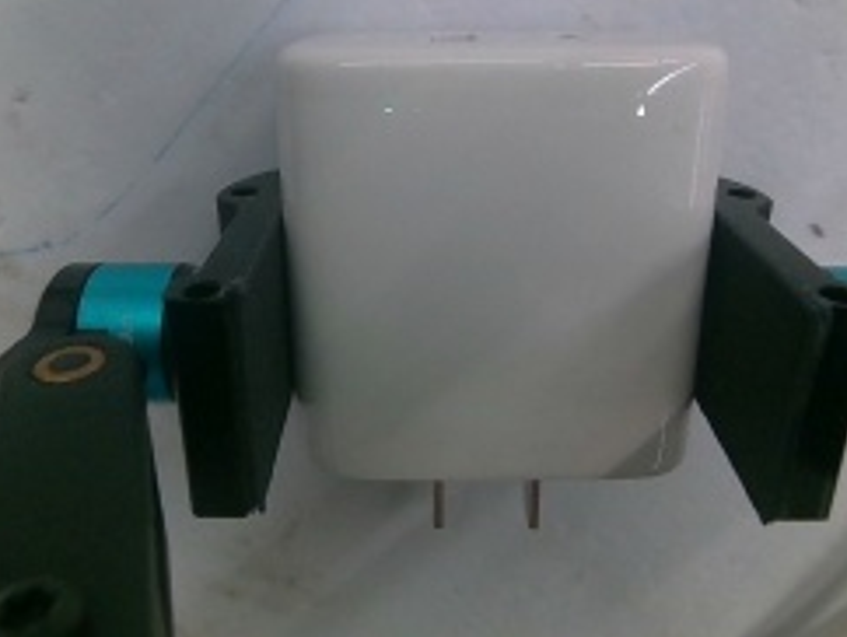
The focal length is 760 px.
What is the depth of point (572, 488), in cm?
12.0
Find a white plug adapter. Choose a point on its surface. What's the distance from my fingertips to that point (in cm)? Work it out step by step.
Where the fingertips would meet: at (481, 271), depth ≈ 11.4 cm
White plug adapter: at (502, 159), depth ≈ 6.9 cm
Forward = object depth - fingertip depth = 6.9 - 11.4 = -4.5 cm
Right of the fingertips ≈ -0.2 cm
Down from the fingertips ≈ -1.3 cm
Total distance = √(forward² + right² + down²) = √((-4.5)² + (-0.2)² + (-1.3)²) = 4.7 cm
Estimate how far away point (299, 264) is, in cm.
7.5
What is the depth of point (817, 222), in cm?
10.7
